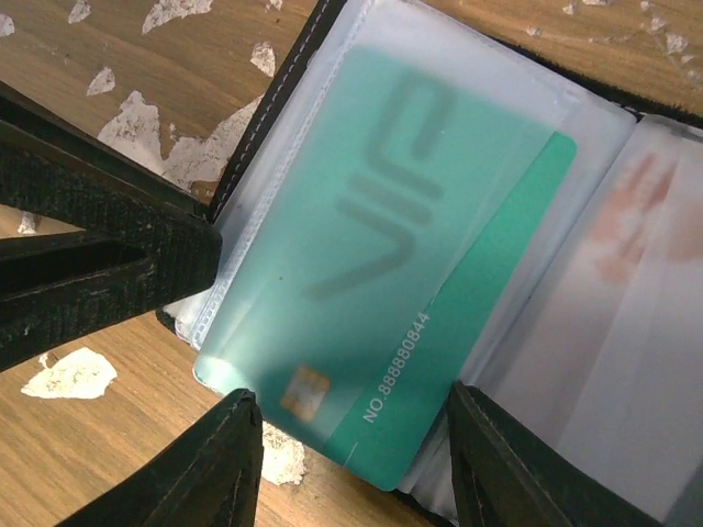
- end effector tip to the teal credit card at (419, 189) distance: 5 cm
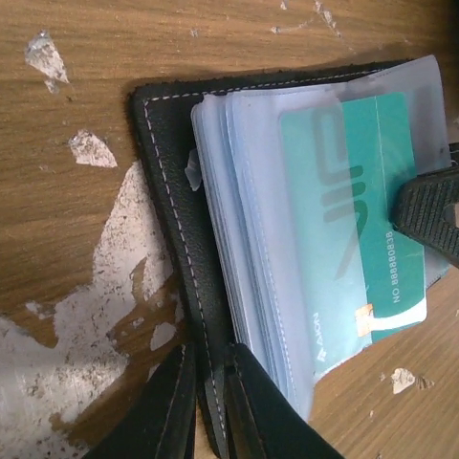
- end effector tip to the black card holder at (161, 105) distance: 6 cm
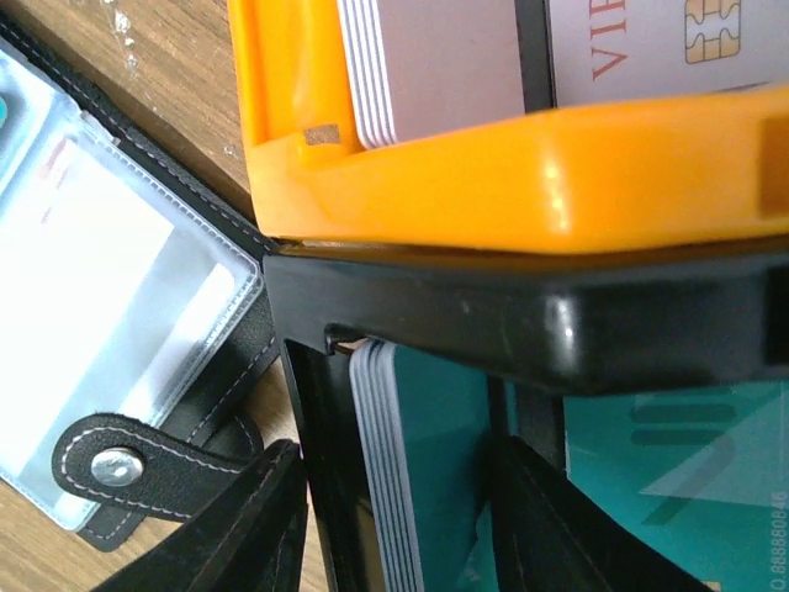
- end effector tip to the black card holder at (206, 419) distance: 5 cm
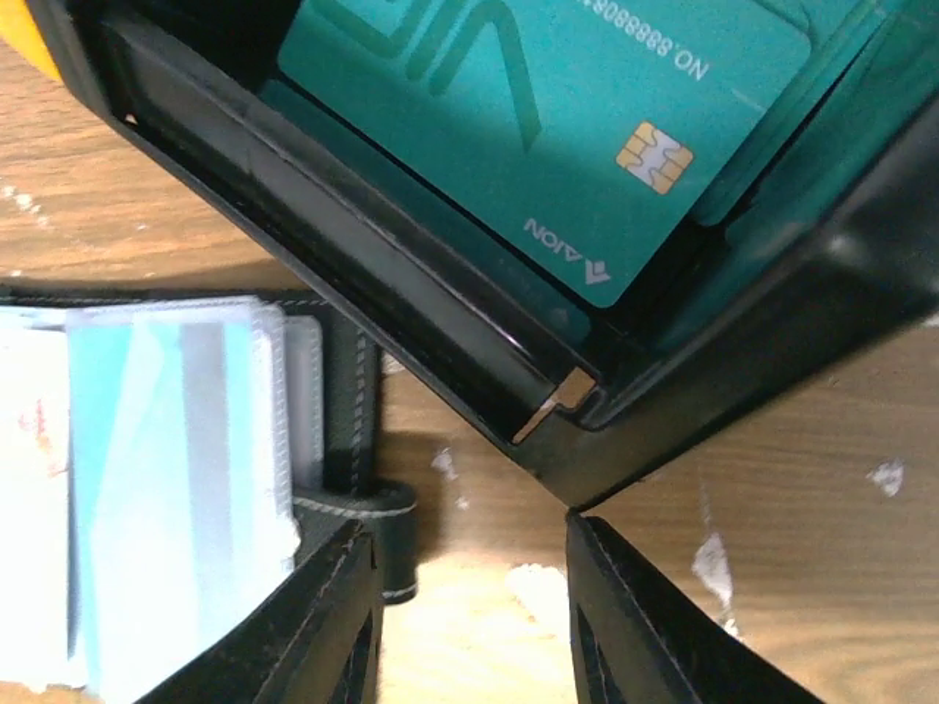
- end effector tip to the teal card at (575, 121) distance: 7 cm
